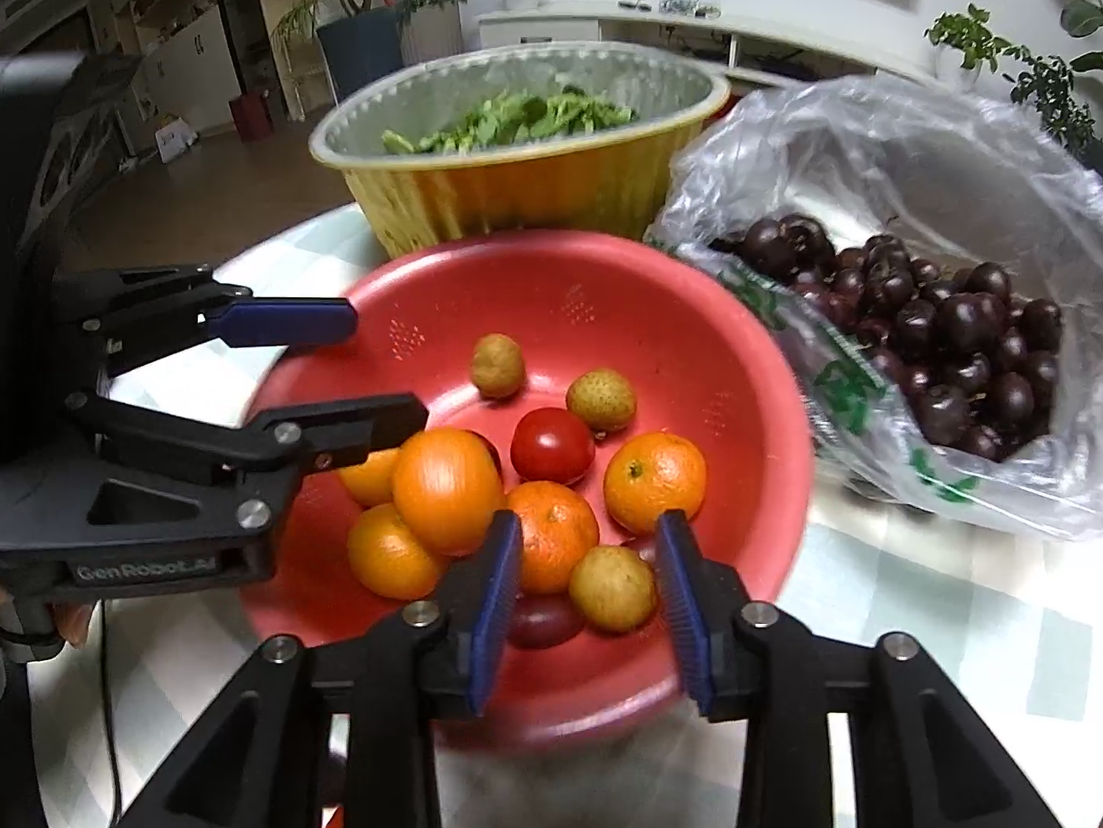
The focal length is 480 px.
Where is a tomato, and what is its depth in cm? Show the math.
Pixel: (552, 444)
Edges: (511, 442), (596, 450)
Size in the image = √((596 - 511)² + (450 - 442)²) = 85 px
Real size ≈ 3.2 cm
Depth = focal length · real size / size in the image = 480 · 3.2 / 85 = 18.1 cm
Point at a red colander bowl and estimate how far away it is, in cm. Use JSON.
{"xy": [664, 328], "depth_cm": 19.0}
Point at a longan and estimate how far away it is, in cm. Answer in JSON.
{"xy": [610, 588], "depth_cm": 13.3}
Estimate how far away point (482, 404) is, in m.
0.216
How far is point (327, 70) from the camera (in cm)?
174.2
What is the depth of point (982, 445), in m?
0.155
